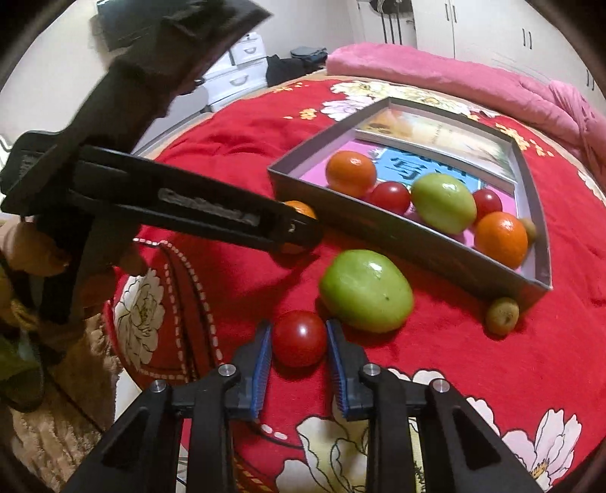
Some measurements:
Prompt: camera to the small red tomato at pixel [299, 338] distance pls
A) 46 centimeters
B) 98 centimeters
C) 10 centimeters
D) 22 centimeters
Response: C

Prompt: What distance is the green apple at pixel [366, 290] from the camera at?
A) 7 centimeters
B) 4 centimeters
C) 11 centimeters
Response: C

Prompt: I'm about to grab the green apple at pixel [366, 290]. How wide is it?
A) 3 centimeters
B) 5 centimeters
Response: B

